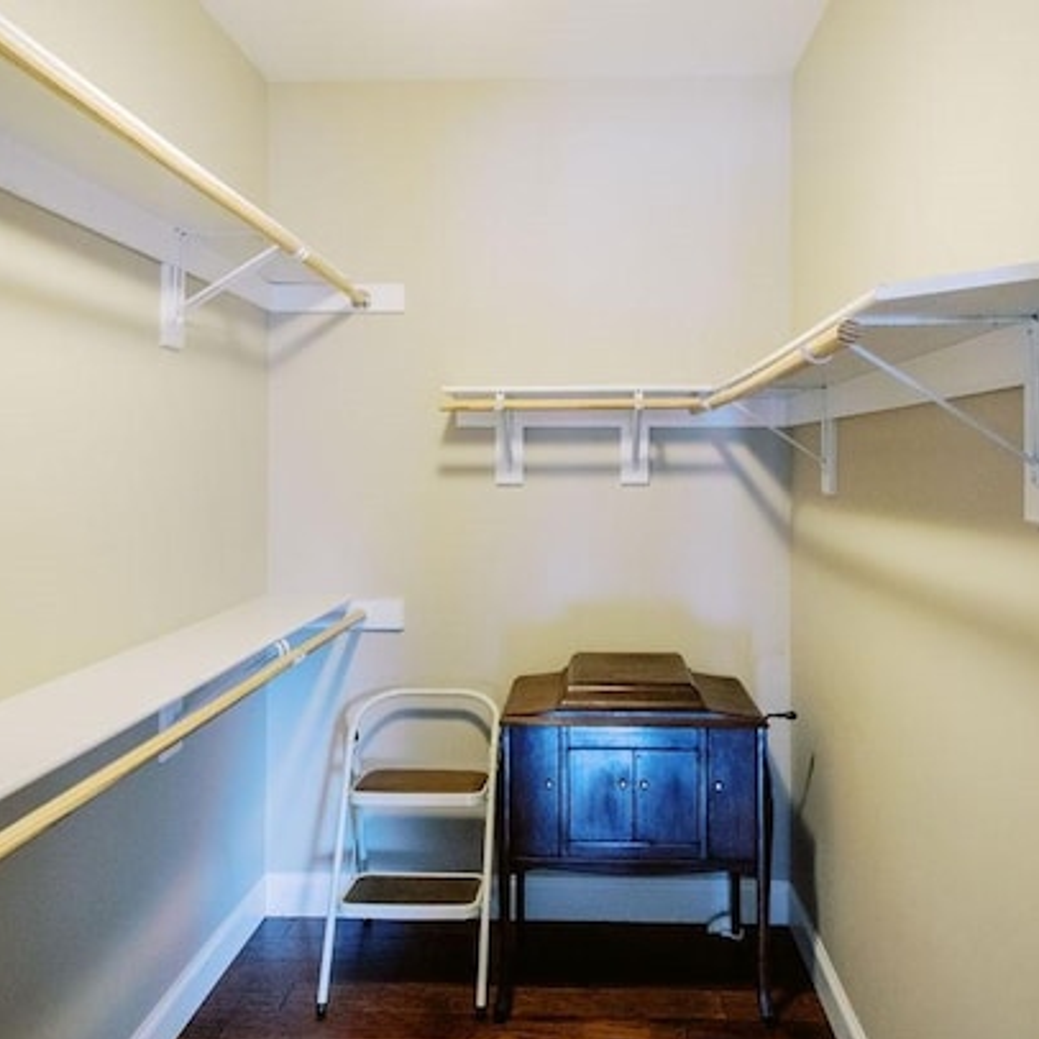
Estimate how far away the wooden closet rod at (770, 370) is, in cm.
125.3
